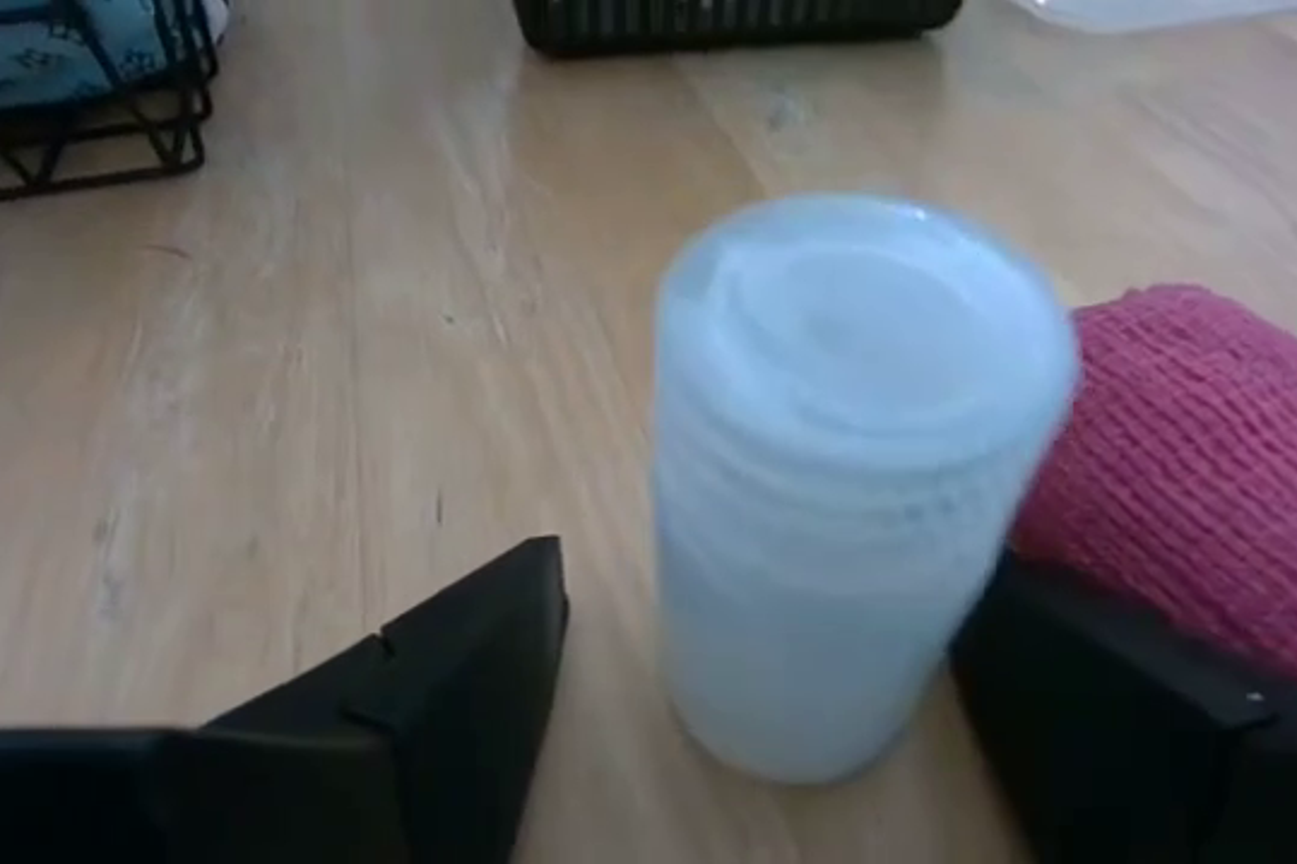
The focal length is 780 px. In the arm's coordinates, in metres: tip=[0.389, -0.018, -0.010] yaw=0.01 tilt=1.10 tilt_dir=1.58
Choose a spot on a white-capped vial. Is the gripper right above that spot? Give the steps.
White-capped vial: pixel (848, 480)
Going straight down, the gripper lands at: (748, 568)
Offset right in the picture ≈ 0.004 m
Offset up in the picture ≈ -0.020 m, after correcting for the viewing angle (in raw pixels, the point is above the landing spot)
Picture right, in the arm's axes = (cos(yaw), sin(yaw)) = (cos(0.01), sin(0.01)) = (1.000, 0.010)
Picture up, in the arm's axes = (-sin(yaw), cos(yaw)) = (-0.010, 1.000)
Move = offset right * picture right + offset up * picture up = 0.004 * (1.000, 0.010) + (-0.020) * (-0.010, 1.000) = (0.004, -0.020) m
New position = tip + move = (0.389, -0.018) + (0.004, -0.020) = (0.393, -0.038) m
Length of the move = sqrt(0.004^2 + (-0.020)^2) = 0.02040 m
Lined up (within 0.02 m)? 0.02040 >= 0.02, so no
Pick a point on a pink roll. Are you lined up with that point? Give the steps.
Pink roll: pixel (1213, 468)
Going straight down, the gripper lands at: (748, 568)
Offset right in the picture ≈ 0.046 m
Offset up in the picture ≈ -0.007 m, after correcting for the viewing angle (in raw pixels, the point is above the landing spot)
Picture right, in the arm's axes = (cos(yaw), sin(yaw)) = (cos(0.01), sin(0.01)) = (1.000, 0.010)
Picture up, in the arm's axes = (-sin(yaw), cos(yaw)) = (-0.010, 1.000)
Move = offset right * picture right + offset up * picture up = 0.046 * (1.000, 0.010) + (-0.007) * (-0.010, 1.000) = (0.046, -0.007) m
New position = tip + move = (0.389, -0.018) + (0.046, -0.007) = (0.435, -0.025) m
Length of the move = sqrt(0.046^2 + (-0.007)^2) = 0.047 m
Lined up (within 0.02 m)? 0.047 >= 0.02, so no
